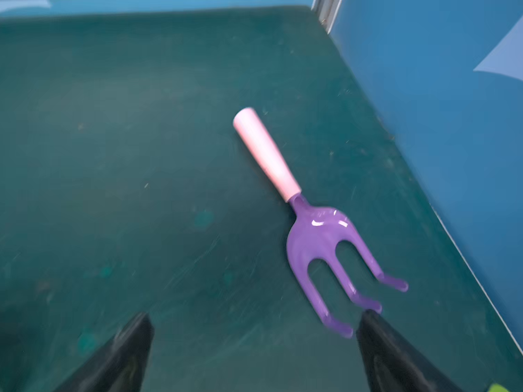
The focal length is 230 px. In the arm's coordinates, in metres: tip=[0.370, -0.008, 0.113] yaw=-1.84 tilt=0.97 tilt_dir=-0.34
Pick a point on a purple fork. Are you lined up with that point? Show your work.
Purple fork: pixel (317, 238)
Where the gripper would land if lowered straight down: (237, 334)
Error right in the picture ≈ 0.072 m
Error up in the picture ≈ 0.074 m
Picture right, in the arm's axes = (cos(yaw), sin(yaw)) = (cos(-1.84), sin(-1.84)) = (-0.266, -0.964)
Picture up, in the arm's axes = (-sin(yaw), cos(yaw)) = (0.964, -0.266)
Move = error right × picture right + error up × picture up = 0.072 × (-0.266, -0.964) + 0.074 × (0.964, -0.266) = (0.052, -0.089) m
Target = tip + move = (0.370, -0.008) + (0.052, -0.089) = (0.422, -0.097) m
Length of the move = √(0.052² + (-0.089)²) = 0.103 m
Lined up (within 0.02 m)? 0.103 ≥ 0.02, so no
